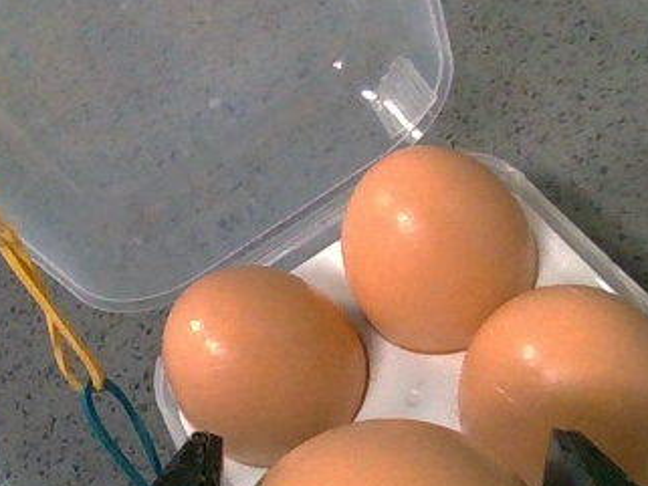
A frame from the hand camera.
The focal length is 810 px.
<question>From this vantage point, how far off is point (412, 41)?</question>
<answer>approximately 18.4 cm</answer>
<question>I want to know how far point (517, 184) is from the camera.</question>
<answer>approximately 18.4 cm</answer>
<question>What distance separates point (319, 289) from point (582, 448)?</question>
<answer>approximately 10.4 cm</answer>
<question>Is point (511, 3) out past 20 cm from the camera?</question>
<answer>yes</answer>
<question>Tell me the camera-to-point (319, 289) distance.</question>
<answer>approximately 19.0 cm</answer>
